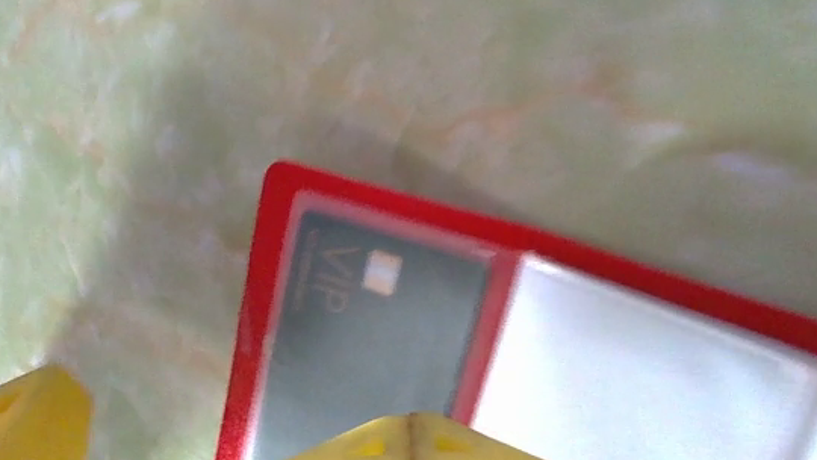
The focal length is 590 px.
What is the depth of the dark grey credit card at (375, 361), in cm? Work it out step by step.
Physical span ~ 5.4 cm
Opposite edges: (275, 340), (457, 379)
Span in the image = sqrt((457 - 275)**2 + (379 - 340)**2) = 186 px
Depth = focal length * physical span / span in the image = 590 * 5.4 / 186 = 17.1 cm
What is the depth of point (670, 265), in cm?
13.6
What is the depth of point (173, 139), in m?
0.23
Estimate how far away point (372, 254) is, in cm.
15.8
